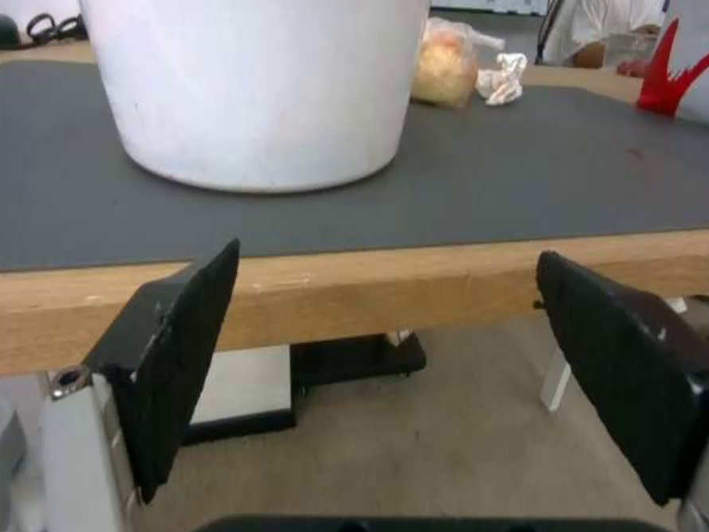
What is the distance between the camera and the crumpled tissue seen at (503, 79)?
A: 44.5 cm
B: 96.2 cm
A
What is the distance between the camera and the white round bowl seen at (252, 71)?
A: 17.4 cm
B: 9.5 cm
A
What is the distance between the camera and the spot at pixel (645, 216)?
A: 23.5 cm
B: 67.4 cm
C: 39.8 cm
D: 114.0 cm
A
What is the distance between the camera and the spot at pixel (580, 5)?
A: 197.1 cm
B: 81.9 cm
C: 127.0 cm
A
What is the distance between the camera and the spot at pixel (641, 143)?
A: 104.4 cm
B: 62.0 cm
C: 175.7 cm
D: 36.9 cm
D
